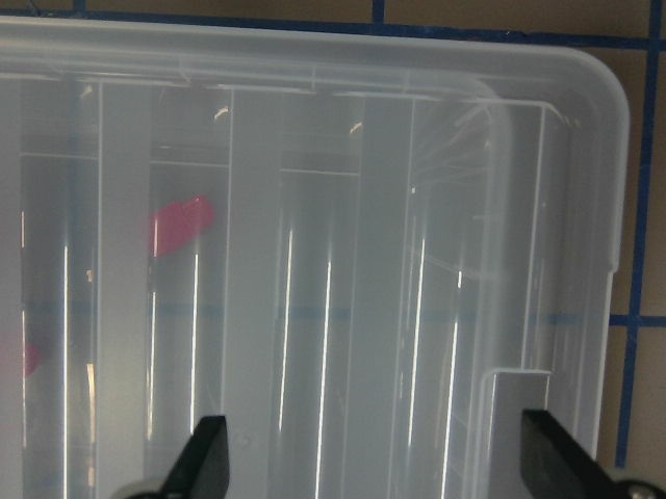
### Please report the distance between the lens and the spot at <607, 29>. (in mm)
406

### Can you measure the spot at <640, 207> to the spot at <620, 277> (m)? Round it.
0.06

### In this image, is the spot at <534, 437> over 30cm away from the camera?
No.

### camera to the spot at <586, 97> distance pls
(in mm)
229

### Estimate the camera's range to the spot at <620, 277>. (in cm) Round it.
42

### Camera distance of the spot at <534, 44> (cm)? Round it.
41

